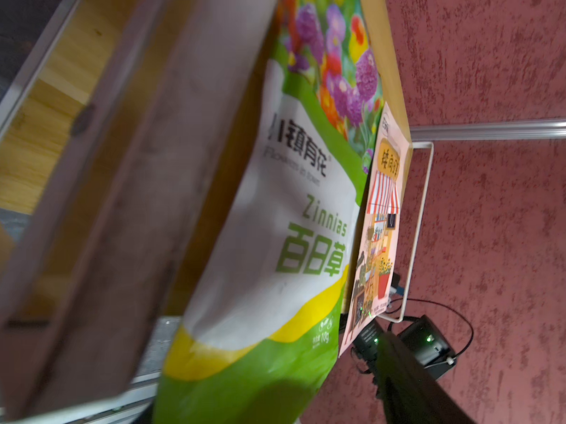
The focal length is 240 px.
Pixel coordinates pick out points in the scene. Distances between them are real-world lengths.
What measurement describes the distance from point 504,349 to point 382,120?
0.675 meters

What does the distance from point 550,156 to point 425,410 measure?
0.850m

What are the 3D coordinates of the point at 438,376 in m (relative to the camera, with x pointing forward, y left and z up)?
(0.331, -0.226, -0.224)

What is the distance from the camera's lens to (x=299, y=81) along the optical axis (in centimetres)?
7.7

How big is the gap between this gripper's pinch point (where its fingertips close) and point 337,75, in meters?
0.106

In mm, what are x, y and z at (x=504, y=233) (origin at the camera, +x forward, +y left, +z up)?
(575, -576, -53)

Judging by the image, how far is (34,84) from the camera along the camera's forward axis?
0.161 m

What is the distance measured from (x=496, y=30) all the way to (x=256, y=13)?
2.033ft

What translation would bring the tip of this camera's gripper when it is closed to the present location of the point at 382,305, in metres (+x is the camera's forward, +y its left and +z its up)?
(0.152, -0.099, -0.043)

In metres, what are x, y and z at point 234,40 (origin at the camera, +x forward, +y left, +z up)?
(0.064, 0.013, 0.043)

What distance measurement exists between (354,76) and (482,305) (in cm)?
70.5

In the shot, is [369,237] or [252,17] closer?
[252,17]

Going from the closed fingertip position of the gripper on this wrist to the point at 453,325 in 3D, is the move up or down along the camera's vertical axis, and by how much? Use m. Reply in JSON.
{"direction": "down", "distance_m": 0.224}

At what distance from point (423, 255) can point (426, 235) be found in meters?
0.056

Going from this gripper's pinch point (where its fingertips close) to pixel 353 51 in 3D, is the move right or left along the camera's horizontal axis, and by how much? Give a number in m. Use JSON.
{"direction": "right", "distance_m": 0.026}

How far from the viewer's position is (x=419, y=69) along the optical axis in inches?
22.21

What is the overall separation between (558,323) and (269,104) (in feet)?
2.563

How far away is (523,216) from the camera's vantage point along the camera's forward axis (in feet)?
1.851

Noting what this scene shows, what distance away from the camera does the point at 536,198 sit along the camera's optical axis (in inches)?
22.00

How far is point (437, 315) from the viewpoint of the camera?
605mm

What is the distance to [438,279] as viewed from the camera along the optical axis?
2.064ft

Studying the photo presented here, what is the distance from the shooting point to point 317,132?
0.089 meters

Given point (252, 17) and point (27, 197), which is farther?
point (27, 197)

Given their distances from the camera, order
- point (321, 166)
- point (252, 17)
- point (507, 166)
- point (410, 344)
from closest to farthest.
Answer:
point (252, 17)
point (321, 166)
point (410, 344)
point (507, 166)

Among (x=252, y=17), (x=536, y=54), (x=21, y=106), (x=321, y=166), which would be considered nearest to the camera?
(x=252, y=17)

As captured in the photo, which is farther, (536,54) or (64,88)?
(536,54)

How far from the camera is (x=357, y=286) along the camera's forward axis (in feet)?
0.555
